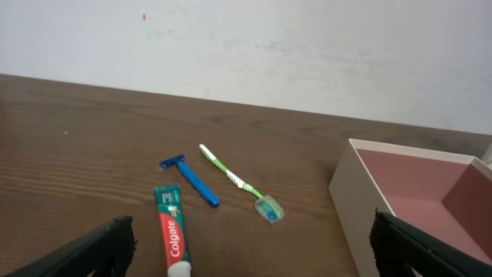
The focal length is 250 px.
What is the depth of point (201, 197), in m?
0.335
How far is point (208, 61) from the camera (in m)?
0.569
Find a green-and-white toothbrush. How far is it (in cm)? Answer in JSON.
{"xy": [269, 208], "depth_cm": 31.8}
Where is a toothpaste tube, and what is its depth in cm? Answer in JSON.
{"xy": [166, 193], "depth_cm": 31.9}
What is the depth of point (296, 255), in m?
0.281
